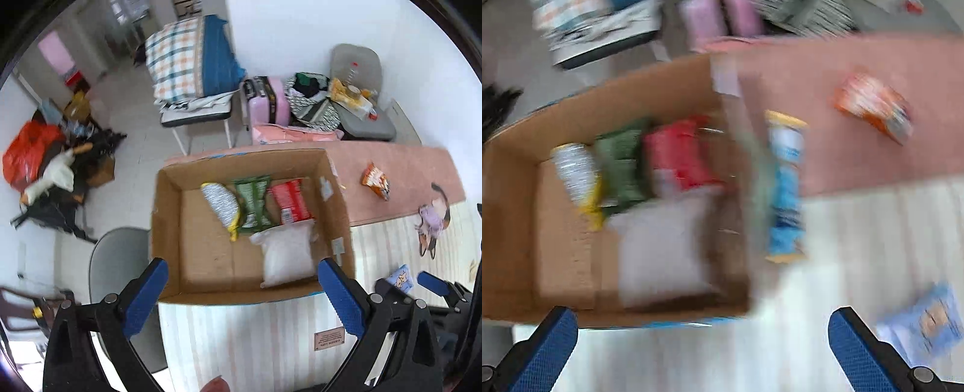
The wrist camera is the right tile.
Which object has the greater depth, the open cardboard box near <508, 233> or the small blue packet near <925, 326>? The open cardboard box.
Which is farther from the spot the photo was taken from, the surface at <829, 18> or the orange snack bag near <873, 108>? The surface at <829, 18>.
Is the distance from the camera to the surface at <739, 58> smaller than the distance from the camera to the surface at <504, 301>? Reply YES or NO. NO.
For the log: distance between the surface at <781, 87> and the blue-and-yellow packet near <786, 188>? 14.5 centimetres.
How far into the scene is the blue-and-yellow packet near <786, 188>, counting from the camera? 31.8 centimetres.
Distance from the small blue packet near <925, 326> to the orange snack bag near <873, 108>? 24.4 centimetres.
